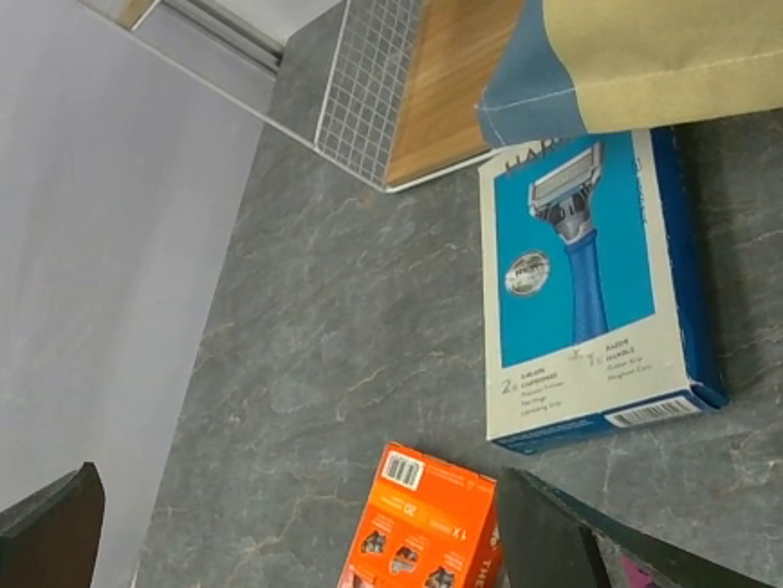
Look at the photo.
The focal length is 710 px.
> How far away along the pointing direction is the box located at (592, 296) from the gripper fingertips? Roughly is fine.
Roughly 19 cm.
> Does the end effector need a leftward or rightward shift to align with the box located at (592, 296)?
Confirmed: right.
